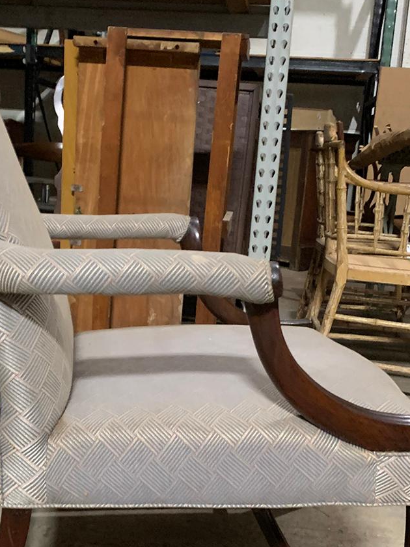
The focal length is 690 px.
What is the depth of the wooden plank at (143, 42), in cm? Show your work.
Edges: (73, 38), (215, 47)
Real size ≈ 40.0 cm
Size in the image = √((215 - 73)² + (47 - 38)²) = 142 px
Distance from the camera = focal length · real size / size in the image = 690 · 40.0 / 142 = 194.4 cm
